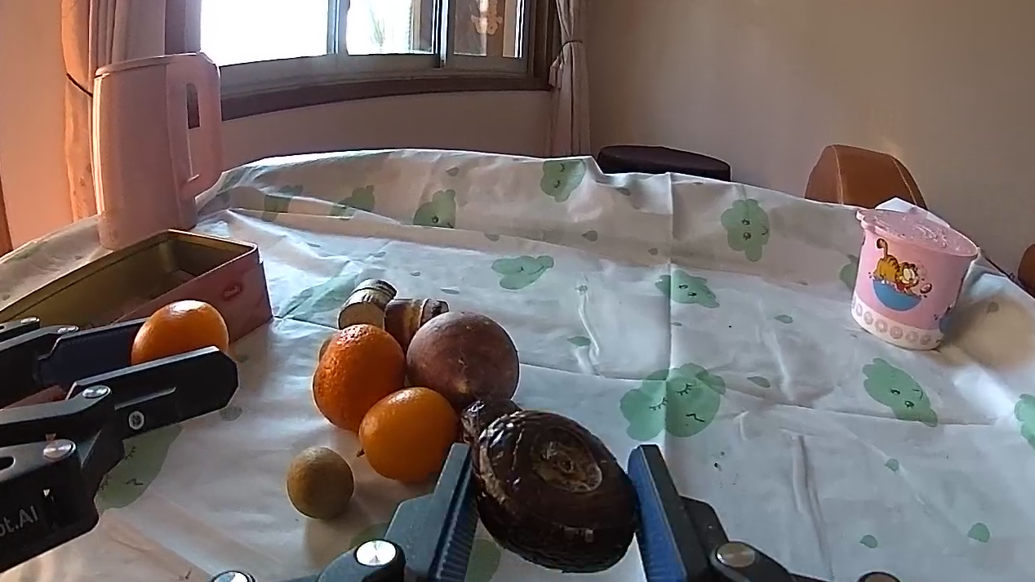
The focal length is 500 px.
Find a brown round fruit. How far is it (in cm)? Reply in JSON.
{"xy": [461, 353], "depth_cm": 19.9}
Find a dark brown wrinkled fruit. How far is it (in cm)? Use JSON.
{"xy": [556, 498], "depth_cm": 9.7}
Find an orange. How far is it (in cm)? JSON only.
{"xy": [406, 431], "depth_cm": 17.4}
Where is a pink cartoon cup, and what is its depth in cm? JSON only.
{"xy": [914, 262], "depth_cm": 27.8}
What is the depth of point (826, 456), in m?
0.204
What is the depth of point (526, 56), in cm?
214.7
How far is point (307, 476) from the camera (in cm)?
15.6
